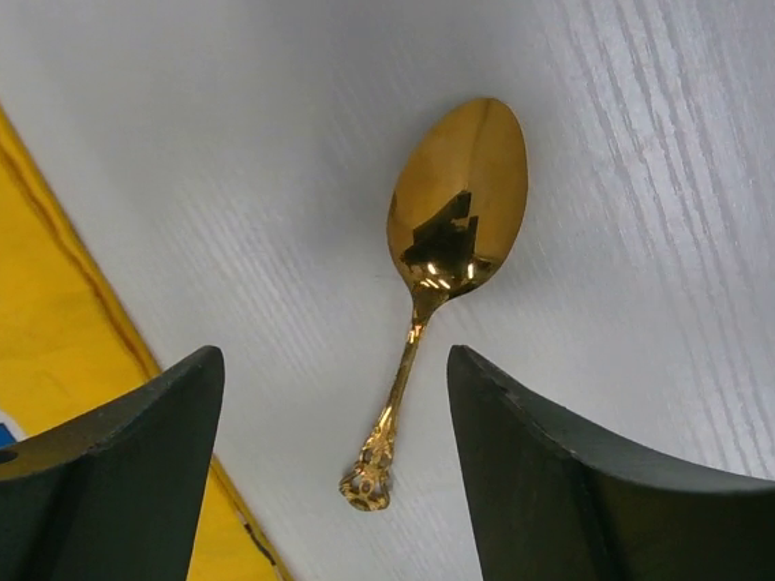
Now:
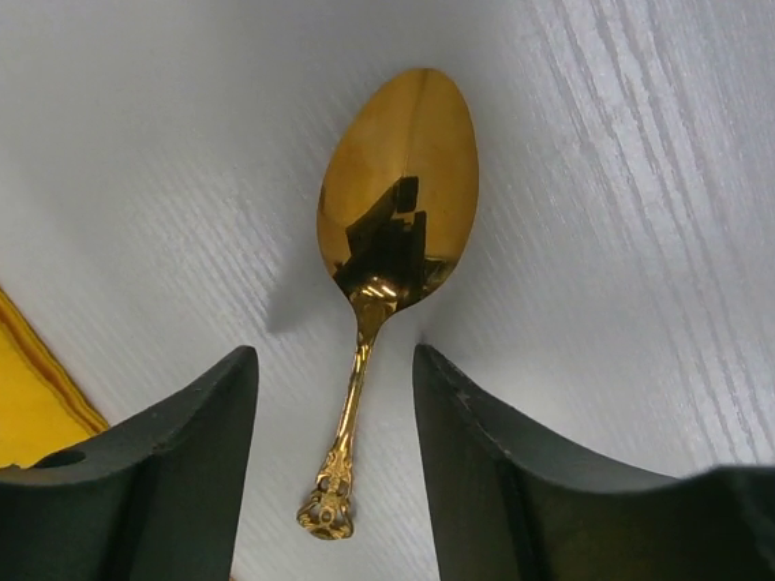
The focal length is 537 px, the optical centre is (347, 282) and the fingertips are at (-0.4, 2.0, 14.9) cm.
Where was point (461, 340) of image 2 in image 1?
[502, 327]
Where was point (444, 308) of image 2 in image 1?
[488, 299]
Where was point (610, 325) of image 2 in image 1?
[632, 322]
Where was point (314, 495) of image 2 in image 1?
[357, 466]
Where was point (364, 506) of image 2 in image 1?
[401, 480]
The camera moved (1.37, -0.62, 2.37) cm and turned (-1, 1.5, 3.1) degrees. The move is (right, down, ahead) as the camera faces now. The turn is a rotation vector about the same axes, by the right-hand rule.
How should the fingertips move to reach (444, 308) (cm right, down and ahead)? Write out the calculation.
Match in image 1: (488, 299)
Lens distortion: small
Without the rotation = (488, 299) rotated by (1, -1.5, -3.1) degrees = (473, 282)
Parallax in x = 473 - 444 = 29 px
Pixels from centre = 473 - 347 = 126 px
Depth = (focal length * move right - pixels from centre * move ahead) / parallax = (537 * 1.37 - 126 * 2.37) / 29 = (735.69 - 298.62) / 29 = 437.07 / 29 = 15.1 cm
Right of the camera = (x - centre x) * depth / focal length = (444 - 347) * 15.1 / 537 = 2.7 cm
Down from the camera = (y - centre y) * depth / focal length = (308 - 282) * 15.1 / 537 = 0.7 cm
Offset = (right, down, depth) - fingertips = (2.7, 0.7, 15.1) - (-0.4, 2.0, 14.9) = (3.1, -1.3, 0.2) cm
Between the fingers? maybe
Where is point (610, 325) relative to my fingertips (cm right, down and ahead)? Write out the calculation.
Match in image 1: (632, 322)
Lens distortion: small
Without the rotation = (632, 322) rotated by (1, -1.5, -3.1) degrees = (615, 297)
Parallax in y = 297 - 325 = -28 px
Pixels from centre = 297 - 282 = 15 px
Depth = (focal length * move down - pixels from centre * move ahead) / parallax = (537 * (-0.62) - 15 * 2.37) / (-28) = (-332.94 - 35.55) / (-28) = -368.49 / (-28) = 13.2 cm
Right of the camera = (x - centre x) * depth / focal length = (610 - 347) * 13.2 / 537 = 6.5 cm
Down from the camera = (y - centre y) * depth / focal length = (325 - 282) * 13.2 / 537 = 1.1 cm
Offset = (right, down, depth) - fingertips = (6.5, 1.1, 13.2) - (-0.4, 2.0, 14.9) = (6.9, -0.9, -1.7) cm
Between the fingers? no
